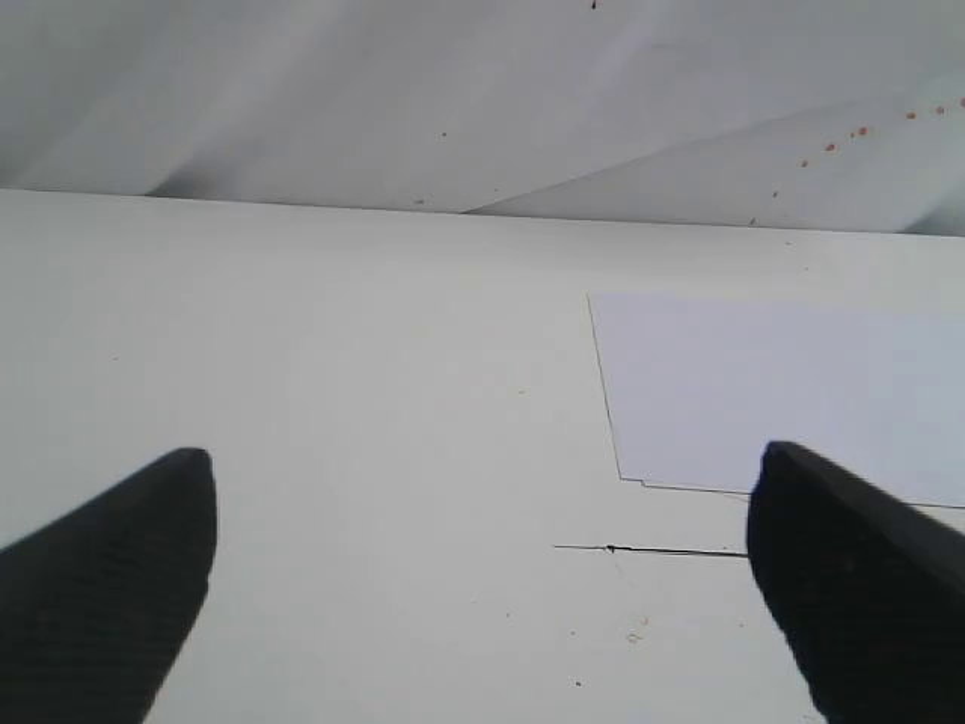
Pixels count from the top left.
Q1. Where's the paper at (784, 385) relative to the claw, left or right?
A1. right

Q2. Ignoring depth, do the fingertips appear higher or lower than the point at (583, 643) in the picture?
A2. higher

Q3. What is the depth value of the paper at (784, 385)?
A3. around 491 mm

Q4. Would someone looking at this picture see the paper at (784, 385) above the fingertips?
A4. yes

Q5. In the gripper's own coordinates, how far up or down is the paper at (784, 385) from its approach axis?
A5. down by 136 mm

